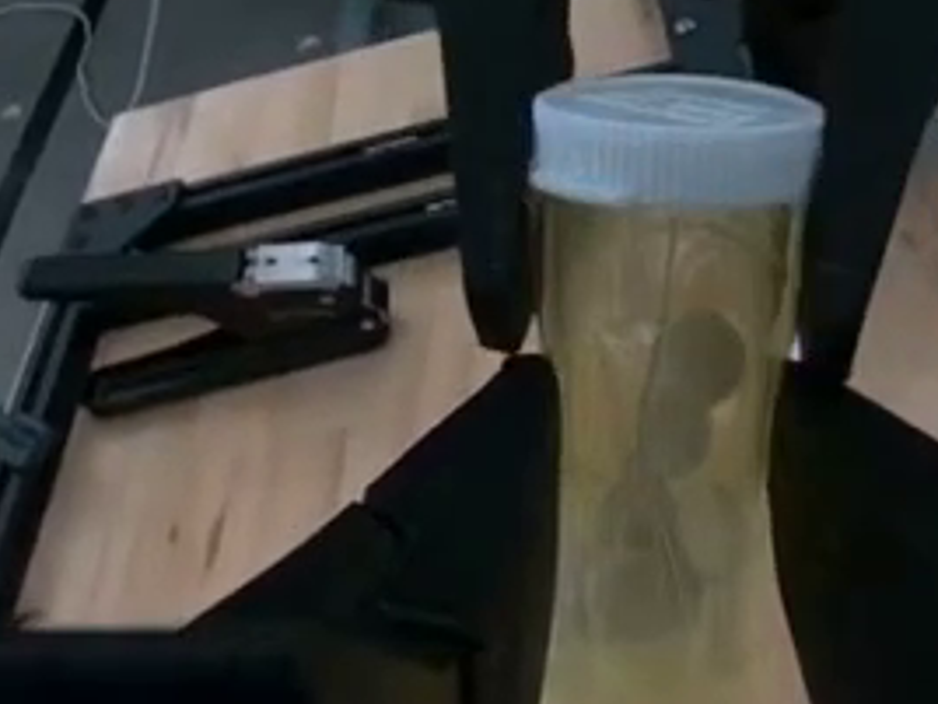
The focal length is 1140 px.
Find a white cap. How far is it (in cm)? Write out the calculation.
Position in the image: (645, 134)
Endpoints: (537, 140), (817, 140)
Size in pixels = 817 − 537 = 280 px
Physical size ≈ 2.6 cm
Distance from the camera = focal length × physical size ÷ size in pixels = 1140 × 2.6 ÷ 280 = 10.6 cm
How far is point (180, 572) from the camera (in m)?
0.429
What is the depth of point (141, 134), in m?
0.652
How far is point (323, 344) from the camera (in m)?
0.480
